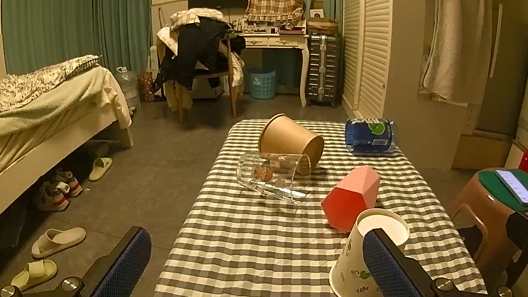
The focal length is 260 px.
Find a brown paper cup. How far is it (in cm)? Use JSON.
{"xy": [291, 139], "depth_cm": 41.9}
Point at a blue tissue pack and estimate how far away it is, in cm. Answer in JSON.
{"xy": [371, 135], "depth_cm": 48.7}
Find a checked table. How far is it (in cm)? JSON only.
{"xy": [266, 272], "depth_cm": 25.9}
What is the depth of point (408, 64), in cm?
113.9
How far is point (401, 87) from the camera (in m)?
1.206
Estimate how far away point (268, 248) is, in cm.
29.3
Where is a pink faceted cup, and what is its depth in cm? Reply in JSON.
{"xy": [352, 196], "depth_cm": 29.3}
